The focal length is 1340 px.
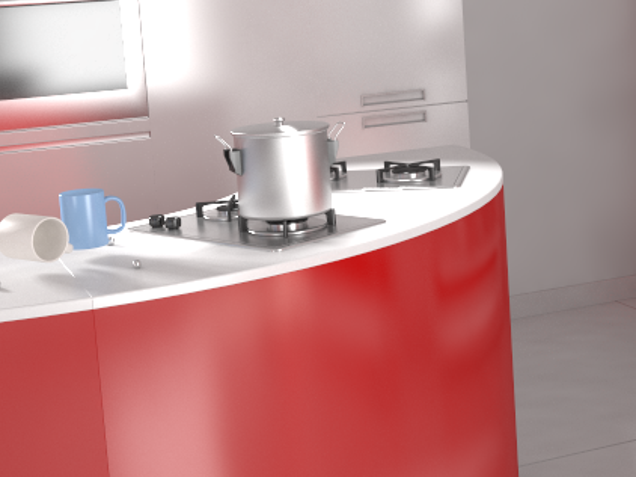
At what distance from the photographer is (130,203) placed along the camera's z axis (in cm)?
463

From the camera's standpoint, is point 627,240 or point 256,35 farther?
point 627,240

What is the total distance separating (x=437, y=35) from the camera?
4.90m

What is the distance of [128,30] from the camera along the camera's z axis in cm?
453

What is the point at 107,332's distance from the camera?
7.22 feet

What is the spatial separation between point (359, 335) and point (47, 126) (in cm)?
232

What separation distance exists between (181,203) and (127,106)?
0.38 metres

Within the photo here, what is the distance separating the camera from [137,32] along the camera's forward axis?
4.54 metres

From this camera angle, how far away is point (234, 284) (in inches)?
89.8

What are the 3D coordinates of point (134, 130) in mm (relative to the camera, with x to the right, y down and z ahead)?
(-618, -368, 4589)

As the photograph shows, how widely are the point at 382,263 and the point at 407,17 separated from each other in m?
2.52

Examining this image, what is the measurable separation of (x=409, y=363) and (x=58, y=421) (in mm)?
696

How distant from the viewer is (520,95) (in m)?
5.05

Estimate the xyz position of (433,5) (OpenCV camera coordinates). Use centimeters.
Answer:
(42, -86, 487)

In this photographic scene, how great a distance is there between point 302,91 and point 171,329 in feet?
8.58

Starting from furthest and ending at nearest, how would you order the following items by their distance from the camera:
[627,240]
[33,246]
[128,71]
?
[627,240] > [128,71] > [33,246]

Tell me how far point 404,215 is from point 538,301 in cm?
262

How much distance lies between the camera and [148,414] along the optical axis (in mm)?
2246

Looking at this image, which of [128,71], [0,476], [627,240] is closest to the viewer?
[0,476]

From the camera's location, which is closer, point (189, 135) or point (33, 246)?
point (33, 246)

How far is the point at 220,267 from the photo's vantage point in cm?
232

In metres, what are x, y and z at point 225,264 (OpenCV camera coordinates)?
(-0.16, 0.04, 2.34)

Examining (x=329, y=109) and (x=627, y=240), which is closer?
(x=329, y=109)
